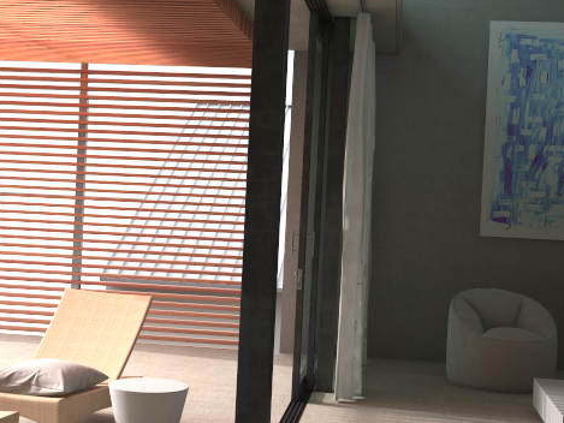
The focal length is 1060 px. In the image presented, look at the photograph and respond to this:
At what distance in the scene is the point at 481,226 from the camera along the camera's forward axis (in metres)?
10.2

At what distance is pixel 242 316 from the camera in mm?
3994

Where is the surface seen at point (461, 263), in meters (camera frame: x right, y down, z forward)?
(1.71, 0.50, 10.24)

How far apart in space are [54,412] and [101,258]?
15.0 feet

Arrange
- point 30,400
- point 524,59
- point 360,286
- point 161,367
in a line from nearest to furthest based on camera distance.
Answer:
point 30,400 < point 360,286 < point 161,367 < point 524,59

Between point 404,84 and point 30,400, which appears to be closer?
point 30,400

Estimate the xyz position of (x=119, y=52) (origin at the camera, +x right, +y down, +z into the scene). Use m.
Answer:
(-1.48, -1.45, 9.61)

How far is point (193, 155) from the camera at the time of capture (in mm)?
17072

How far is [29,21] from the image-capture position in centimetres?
798

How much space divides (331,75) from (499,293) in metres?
2.44

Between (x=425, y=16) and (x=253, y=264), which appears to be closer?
(x=253, y=264)

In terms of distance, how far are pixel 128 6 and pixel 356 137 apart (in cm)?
199

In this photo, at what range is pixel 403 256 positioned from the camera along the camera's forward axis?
33.8ft

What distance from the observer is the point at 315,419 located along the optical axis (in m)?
7.31

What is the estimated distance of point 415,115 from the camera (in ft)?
33.7

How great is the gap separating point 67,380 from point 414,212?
15.7 feet

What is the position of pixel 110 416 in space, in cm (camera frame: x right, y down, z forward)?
(-117, 139, 717)

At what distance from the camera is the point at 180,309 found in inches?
541

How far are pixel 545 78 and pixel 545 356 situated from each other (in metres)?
2.78

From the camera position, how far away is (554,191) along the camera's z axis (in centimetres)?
1011

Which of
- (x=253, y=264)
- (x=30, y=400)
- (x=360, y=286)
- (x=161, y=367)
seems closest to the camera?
(x=253, y=264)

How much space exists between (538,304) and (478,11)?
113 inches

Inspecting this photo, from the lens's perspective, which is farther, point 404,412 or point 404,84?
point 404,84
